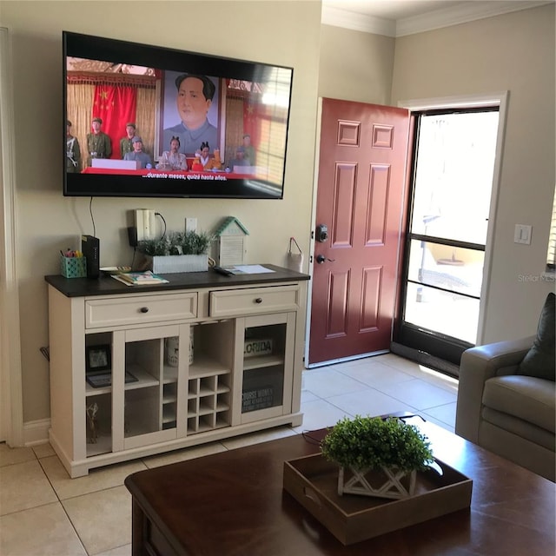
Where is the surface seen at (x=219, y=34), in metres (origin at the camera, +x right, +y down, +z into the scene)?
(-0.31, -1.30, 3.28)

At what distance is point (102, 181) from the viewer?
116 inches

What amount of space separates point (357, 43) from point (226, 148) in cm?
172

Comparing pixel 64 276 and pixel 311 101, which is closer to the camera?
pixel 64 276

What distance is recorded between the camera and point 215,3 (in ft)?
10.6

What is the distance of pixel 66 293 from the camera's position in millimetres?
2650

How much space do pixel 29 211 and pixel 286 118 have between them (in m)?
1.47

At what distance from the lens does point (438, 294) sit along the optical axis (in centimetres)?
463

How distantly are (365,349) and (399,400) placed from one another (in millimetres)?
861

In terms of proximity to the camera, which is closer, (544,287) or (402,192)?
(544,287)

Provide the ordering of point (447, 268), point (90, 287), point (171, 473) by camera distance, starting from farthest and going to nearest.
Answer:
point (447, 268), point (90, 287), point (171, 473)

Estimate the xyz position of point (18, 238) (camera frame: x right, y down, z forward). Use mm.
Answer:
(-1230, -188, 2920)

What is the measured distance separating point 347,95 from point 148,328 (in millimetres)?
2464

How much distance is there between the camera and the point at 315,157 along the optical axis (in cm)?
417

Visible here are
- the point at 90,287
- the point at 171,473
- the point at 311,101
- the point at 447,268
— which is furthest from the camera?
the point at 447,268

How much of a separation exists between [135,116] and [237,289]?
0.98 meters

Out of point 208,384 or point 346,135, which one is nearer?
point 208,384

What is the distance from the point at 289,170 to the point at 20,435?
6.74ft

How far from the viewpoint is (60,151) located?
2953 mm

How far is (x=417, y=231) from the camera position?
15.6 ft

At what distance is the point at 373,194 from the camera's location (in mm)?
4531

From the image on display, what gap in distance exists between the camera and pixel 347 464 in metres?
1.67

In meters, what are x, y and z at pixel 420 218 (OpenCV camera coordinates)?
(1.10, -0.46, 4.72)
